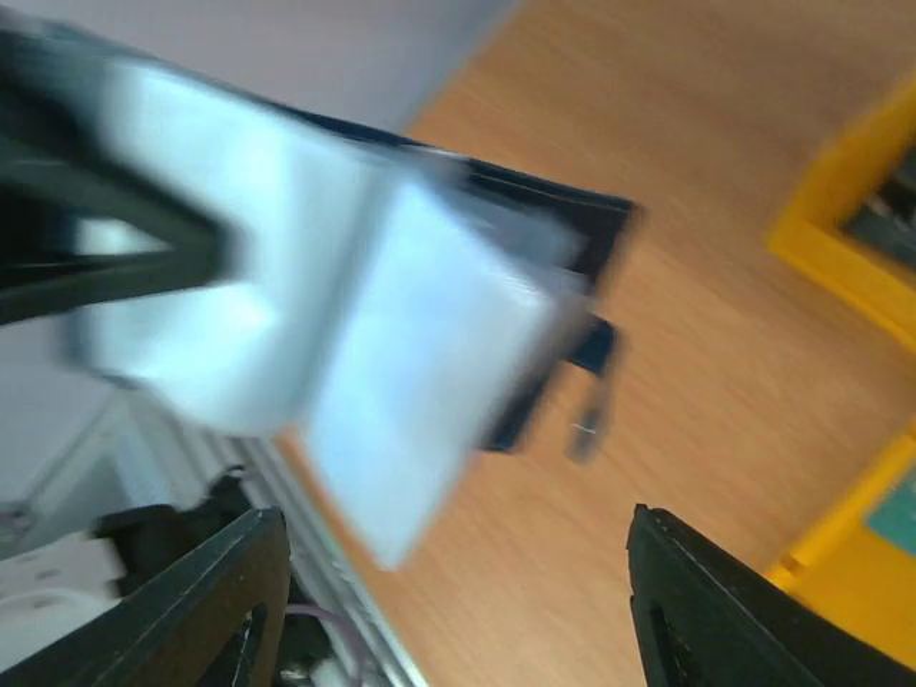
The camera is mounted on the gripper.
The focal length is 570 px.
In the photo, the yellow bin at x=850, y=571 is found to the right of the gripper.
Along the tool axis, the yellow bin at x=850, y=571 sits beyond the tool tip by 16.5 centimeters.
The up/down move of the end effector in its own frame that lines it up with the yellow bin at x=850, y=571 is 19.2 centimeters down.
